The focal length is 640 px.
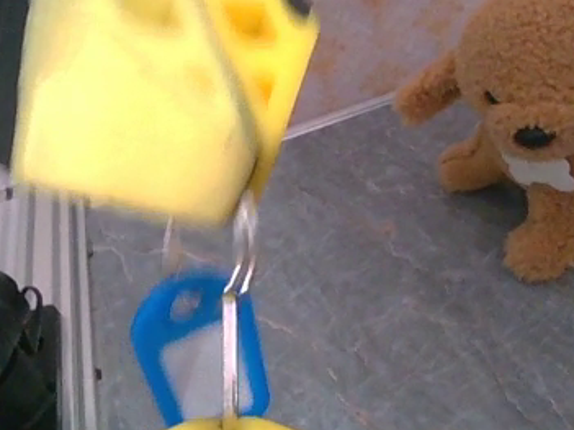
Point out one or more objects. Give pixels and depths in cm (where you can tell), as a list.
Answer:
- keyring [241,244]
- thin silvery key [229,353]
- blue tag [180,344]: 10.5 cm

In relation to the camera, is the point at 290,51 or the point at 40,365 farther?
the point at 40,365

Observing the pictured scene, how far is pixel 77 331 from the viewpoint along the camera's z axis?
562mm

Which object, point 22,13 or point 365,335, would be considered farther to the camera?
point 365,335

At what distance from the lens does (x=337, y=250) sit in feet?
1.865

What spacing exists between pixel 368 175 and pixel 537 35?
0.256m

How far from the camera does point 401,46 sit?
2.504 feet

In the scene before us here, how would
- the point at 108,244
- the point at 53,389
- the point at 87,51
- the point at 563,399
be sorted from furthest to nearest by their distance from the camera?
the point at 108,244
the point at 53,389
the point at 563,399
the point at 87,51

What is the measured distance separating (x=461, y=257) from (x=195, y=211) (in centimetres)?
47.3

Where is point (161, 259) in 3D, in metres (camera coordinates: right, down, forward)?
(-0.121, 0.042, 0.603)

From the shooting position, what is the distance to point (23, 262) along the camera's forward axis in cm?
64.2

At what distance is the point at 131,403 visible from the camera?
1.636ft

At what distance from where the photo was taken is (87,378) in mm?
523

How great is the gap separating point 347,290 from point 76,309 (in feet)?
0.822

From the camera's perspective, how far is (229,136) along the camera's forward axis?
0.087m

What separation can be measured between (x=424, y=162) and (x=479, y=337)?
203 mm

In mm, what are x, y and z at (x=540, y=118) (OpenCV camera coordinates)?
(152, -58, 397)

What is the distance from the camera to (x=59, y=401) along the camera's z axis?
19.99 inches
